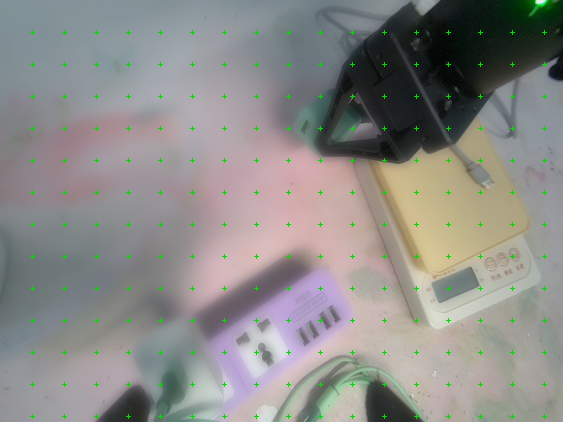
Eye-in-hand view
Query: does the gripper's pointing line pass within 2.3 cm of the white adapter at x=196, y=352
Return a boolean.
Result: false
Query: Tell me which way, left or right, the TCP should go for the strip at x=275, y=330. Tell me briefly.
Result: The strip at x=275, y=330? right.
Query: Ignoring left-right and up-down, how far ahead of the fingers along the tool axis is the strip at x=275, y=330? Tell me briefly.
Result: Looks like 9.2 cm.
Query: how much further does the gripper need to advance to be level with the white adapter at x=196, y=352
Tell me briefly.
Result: Roughly 4.1 cm.
